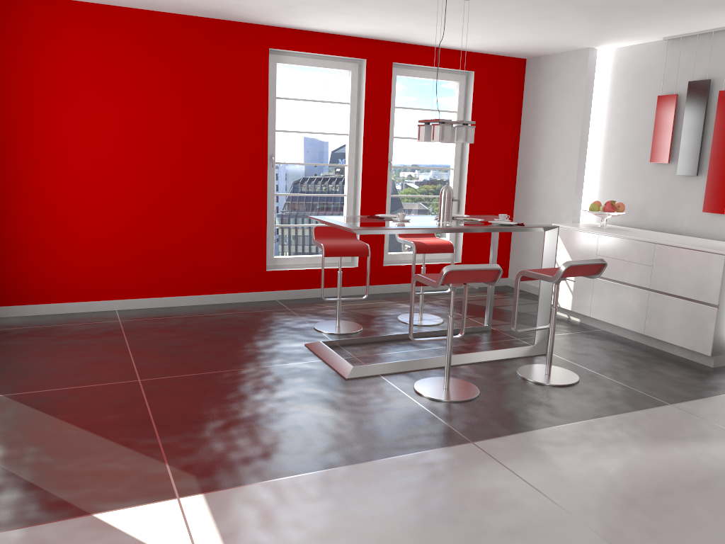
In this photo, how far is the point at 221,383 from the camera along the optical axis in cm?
399

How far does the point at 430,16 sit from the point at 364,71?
50.1 inches

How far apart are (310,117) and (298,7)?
1.35 m

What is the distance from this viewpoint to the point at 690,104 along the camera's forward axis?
5414 millimetres

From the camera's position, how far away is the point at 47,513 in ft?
8.25

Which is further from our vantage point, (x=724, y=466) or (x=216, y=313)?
(x=216, y=313)

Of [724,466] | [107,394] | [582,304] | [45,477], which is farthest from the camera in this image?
[582,304]

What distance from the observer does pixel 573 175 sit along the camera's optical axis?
649 centimetres

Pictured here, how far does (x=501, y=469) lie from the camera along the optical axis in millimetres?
3022

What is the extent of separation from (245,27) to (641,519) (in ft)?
16.4

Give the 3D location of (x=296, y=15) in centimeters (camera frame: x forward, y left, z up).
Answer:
(534, 56, 217)

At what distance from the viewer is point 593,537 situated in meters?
2.50

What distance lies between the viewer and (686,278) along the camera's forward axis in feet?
15.8

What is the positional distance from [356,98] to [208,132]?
5.18 feet

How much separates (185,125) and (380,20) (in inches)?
77.0

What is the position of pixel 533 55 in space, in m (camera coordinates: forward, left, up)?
(6.83, -1.86, 2.35)

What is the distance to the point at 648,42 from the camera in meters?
5.84

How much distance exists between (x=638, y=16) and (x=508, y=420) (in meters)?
3.36

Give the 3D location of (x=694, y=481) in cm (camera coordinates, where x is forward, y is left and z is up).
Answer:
(298, -158, -99)

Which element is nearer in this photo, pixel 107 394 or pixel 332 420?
pixel 332 420

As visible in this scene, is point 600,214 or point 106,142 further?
point 600,214

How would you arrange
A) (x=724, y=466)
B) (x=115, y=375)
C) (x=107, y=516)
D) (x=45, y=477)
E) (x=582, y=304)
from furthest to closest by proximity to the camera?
(x=582, y=304) → (x=115, y=375) → (x=724, y=466) → (x=45, y=477) → (x=107, y=516)

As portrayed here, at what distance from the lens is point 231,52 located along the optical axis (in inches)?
224
